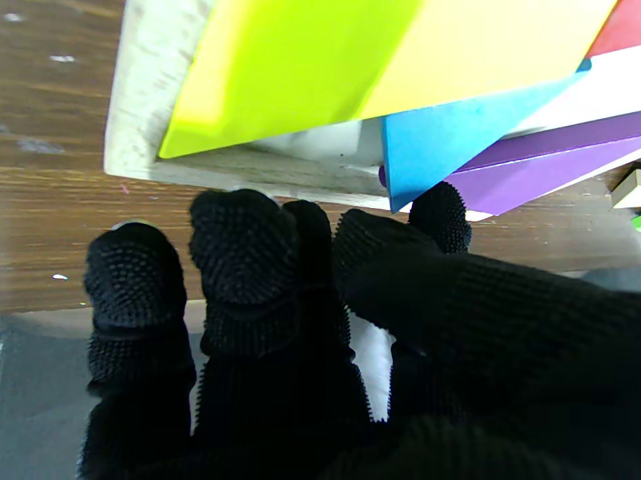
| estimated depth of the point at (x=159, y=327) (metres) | 0.089 |
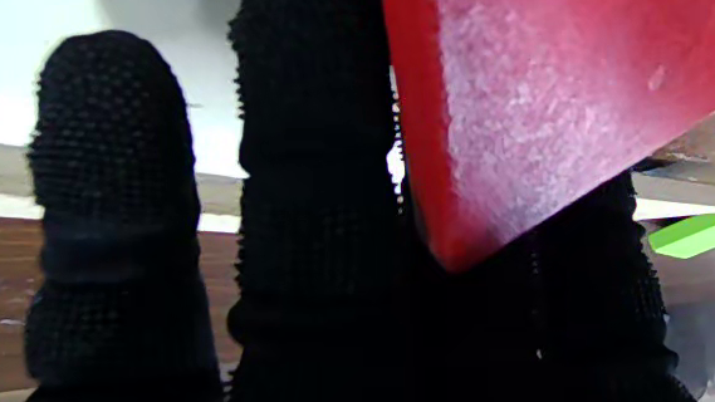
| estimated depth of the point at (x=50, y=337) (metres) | 0.101 |
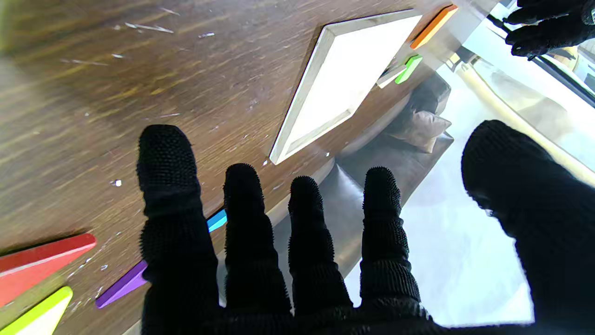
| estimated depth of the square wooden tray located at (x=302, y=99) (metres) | 0.221 |
